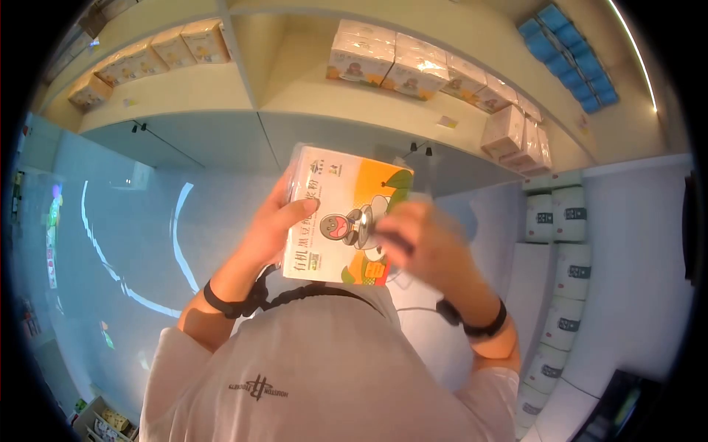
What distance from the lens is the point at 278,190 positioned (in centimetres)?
28.2

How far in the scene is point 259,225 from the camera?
0.27 m

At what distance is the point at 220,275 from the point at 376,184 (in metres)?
0.25

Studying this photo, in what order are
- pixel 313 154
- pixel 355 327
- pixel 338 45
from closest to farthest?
pixel 313 154 → pixel 355 327 → pixel 338 45

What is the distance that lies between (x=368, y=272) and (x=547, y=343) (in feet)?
6.79

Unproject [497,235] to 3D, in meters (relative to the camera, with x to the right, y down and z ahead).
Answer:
(1.224, 0.056, 1.668)

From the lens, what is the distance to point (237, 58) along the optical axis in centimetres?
49.6

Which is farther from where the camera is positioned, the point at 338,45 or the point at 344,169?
the point at 338,45

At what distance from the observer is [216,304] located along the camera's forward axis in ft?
0.95

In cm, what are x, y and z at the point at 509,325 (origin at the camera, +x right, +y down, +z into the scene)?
(24.2, 15.0, 26.9)

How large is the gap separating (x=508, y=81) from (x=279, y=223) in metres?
0.48

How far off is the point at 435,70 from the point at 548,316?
78.68 inches

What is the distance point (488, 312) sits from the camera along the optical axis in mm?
263

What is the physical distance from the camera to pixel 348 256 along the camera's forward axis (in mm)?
302

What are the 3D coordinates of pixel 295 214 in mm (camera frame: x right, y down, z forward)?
(-69, -17, 260)

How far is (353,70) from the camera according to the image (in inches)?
20.75

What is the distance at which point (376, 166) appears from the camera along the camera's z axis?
27.7 centimetres

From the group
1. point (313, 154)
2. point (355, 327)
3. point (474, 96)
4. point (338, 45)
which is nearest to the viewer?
point (313, 154)

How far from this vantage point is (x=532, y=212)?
1.59m

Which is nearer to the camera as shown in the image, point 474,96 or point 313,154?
point 313,154

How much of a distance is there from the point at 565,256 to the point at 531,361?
94.2cm

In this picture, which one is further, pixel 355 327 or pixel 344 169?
pixel 355 327

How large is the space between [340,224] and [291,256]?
0.08 metres
